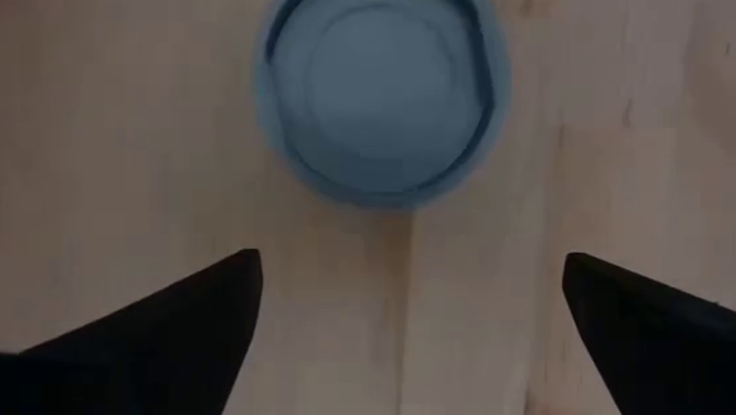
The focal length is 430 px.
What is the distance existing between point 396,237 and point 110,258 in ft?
0.296

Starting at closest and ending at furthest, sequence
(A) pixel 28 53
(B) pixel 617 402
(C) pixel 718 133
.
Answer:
(B) pixel 617 402
(A) pixel 28 53
(C) pixel 718 133

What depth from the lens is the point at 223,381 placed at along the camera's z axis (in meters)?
0.087

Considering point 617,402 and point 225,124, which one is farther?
point 225,124

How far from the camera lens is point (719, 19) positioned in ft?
0.472

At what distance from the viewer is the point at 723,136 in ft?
0.489

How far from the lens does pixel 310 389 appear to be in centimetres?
14.7

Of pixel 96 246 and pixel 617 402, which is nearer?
pixel 617 402

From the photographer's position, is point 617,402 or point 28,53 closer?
point 617,402

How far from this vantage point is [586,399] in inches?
6.16

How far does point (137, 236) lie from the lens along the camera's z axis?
136 millimetres

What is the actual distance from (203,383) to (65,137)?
0.316 ft

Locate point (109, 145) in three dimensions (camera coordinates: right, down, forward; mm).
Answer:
(-79, -19, 133)

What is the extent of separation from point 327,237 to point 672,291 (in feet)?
0.311

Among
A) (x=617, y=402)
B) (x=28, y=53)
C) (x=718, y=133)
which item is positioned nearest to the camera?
(x=617, y=402)

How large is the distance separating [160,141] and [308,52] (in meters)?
0.057

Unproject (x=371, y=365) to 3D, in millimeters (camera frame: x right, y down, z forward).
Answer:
(1, 54, 148)

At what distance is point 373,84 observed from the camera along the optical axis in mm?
114

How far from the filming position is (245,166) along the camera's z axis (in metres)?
0.137

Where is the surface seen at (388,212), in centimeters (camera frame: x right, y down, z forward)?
(0.7, 0.1, 14.2)

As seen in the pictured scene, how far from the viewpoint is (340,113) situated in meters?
0.115

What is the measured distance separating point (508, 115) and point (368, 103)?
54 mm

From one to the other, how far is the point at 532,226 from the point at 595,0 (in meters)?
0.079
